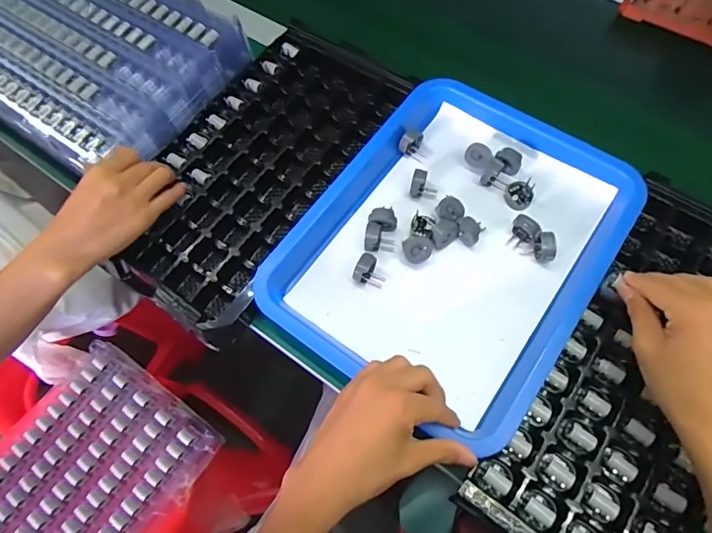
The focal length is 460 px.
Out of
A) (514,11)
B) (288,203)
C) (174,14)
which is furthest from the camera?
(514,11)

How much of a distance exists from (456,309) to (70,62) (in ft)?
1.643

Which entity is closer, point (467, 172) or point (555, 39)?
point (467, 172)

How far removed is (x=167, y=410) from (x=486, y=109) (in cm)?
54.9

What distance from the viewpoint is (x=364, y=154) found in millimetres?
481

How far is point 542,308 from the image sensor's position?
1.426ft

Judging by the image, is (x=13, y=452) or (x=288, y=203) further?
(x=13, y=452)

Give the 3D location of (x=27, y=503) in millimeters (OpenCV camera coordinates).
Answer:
(-412, 298, 583)

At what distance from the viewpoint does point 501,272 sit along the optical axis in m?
0.458

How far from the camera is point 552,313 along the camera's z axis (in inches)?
16.60

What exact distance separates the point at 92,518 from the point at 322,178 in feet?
1.653

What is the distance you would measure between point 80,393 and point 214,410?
0.397 meters

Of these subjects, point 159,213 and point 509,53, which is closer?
point 159,213

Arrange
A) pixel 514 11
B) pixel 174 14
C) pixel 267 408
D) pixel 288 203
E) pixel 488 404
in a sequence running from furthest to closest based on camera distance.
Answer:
pixel 267 408 → pixel 514 11 → pixel 174 14 → pixel 288 203 → pixel 488 404

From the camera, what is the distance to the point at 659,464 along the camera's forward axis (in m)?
0.354

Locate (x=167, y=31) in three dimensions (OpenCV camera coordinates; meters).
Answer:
(-0.214, -0.268, 0.531)

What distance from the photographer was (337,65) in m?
0.545

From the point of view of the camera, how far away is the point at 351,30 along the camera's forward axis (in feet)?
4.732

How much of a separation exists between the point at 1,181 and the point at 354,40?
1.101 metres

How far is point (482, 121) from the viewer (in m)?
0.517

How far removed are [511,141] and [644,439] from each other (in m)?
0.313

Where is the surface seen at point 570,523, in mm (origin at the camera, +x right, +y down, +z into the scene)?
(161, 193, 343)

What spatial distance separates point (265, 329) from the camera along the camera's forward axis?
0.443 meters
